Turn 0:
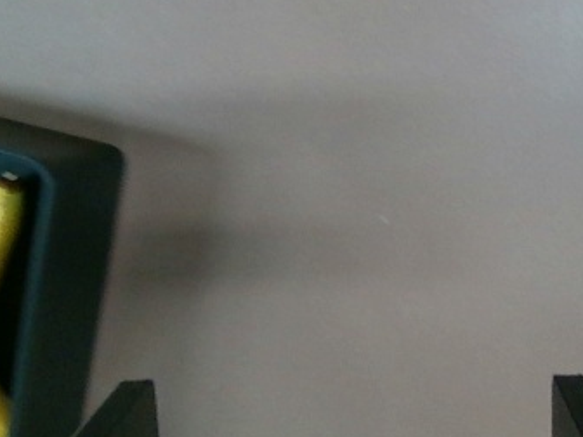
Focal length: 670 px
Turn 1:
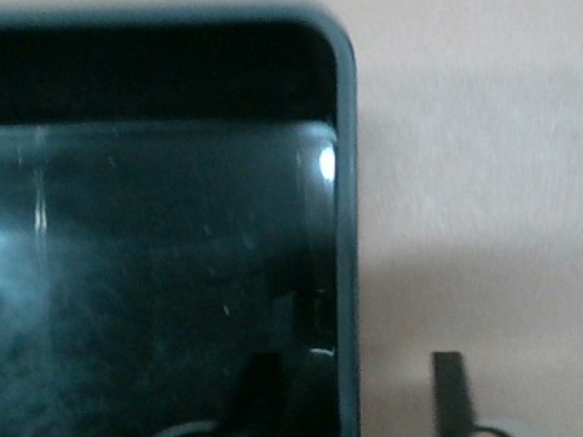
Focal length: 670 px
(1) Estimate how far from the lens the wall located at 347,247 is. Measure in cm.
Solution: About 13.0 centimetres.
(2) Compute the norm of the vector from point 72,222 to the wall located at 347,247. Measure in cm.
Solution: About 13.2 centimetres.
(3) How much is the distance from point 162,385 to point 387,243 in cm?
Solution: About 8.5 centimetres.
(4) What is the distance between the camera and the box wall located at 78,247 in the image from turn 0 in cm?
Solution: About 41.3 centimetres.
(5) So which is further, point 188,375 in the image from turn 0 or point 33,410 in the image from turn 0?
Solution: Point 188,375 in the image from turn 0.
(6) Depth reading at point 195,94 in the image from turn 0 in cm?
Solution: About 42.4 centimetres.
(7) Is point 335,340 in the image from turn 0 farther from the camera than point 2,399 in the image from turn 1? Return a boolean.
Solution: True
